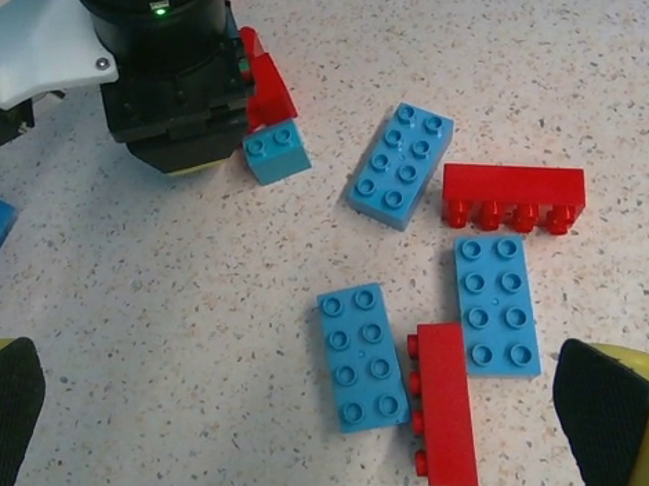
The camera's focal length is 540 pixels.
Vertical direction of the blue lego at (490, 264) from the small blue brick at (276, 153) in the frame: down
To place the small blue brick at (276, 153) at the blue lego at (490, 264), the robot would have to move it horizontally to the right in the image.
